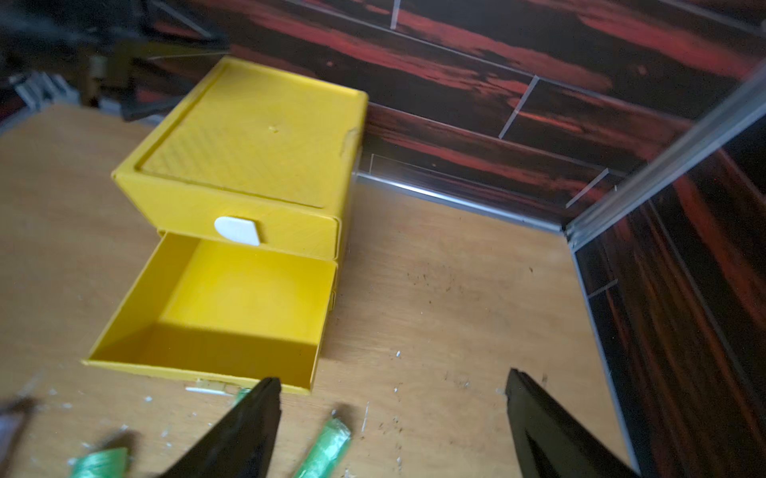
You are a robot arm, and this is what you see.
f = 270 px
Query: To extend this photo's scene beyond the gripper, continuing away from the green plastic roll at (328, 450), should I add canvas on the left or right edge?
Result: Right
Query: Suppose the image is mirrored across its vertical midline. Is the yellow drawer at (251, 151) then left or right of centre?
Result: Right
